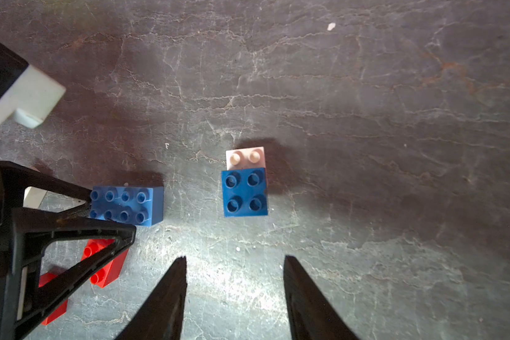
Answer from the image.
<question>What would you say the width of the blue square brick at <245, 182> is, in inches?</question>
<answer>about 1.2 in</answer>
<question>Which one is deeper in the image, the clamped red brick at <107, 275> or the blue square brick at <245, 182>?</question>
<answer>the clamped red brick</answer>
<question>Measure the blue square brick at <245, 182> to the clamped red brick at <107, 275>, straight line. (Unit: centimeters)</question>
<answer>about 15.5 cm</answer>
